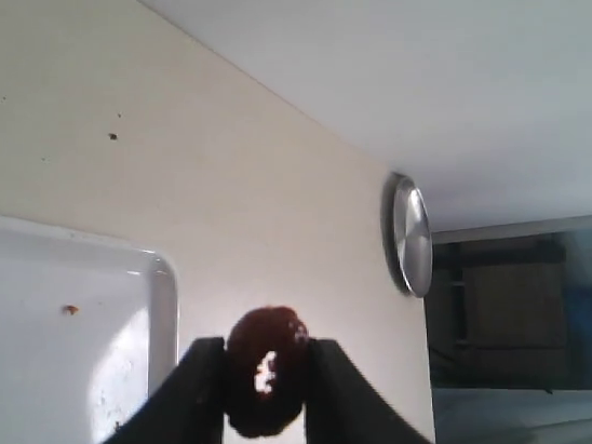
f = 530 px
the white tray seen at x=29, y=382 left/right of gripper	Left.
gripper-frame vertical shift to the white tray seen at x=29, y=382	Down: 9.8 centimetres.
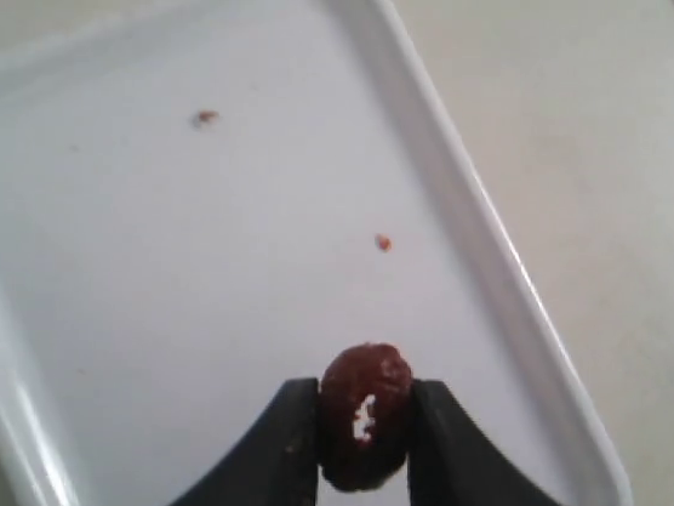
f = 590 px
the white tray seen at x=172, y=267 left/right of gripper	Left.
